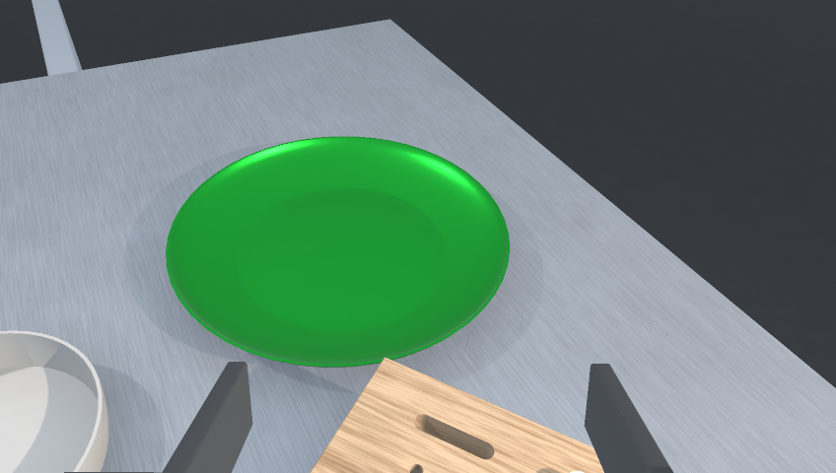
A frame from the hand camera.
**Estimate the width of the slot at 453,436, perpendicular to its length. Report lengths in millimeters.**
8

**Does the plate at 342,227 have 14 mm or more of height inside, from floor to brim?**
Yes

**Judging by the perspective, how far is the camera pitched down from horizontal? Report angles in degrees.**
42

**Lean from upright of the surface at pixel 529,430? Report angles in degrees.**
90

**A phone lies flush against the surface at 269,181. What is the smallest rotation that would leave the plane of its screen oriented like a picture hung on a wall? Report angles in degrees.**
67

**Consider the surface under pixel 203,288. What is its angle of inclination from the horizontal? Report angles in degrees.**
25

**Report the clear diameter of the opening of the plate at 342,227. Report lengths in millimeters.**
221

